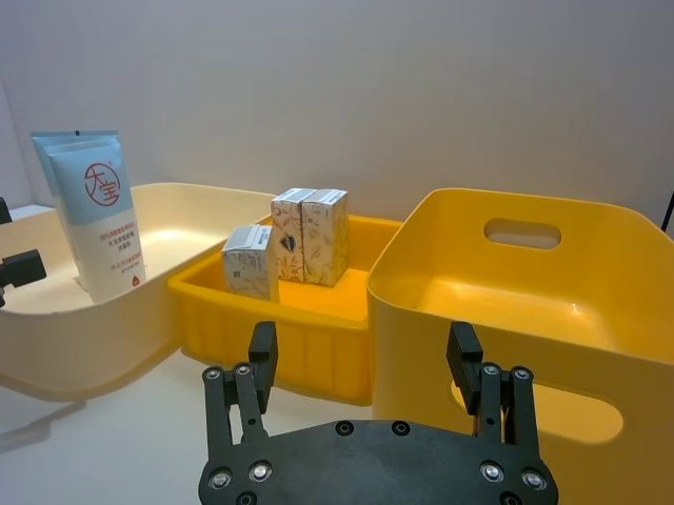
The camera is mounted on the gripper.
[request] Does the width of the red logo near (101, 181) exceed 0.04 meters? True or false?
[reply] false
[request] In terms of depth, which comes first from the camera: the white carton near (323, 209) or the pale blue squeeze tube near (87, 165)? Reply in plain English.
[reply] the pale blue squeeze tube
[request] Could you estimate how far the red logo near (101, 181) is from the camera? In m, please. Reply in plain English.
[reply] Approximately 0.36 meters.
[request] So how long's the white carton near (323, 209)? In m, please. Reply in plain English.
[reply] About 0.11 meters.
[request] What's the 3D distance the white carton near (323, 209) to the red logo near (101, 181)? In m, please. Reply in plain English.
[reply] They're about 0.21 meters apart.
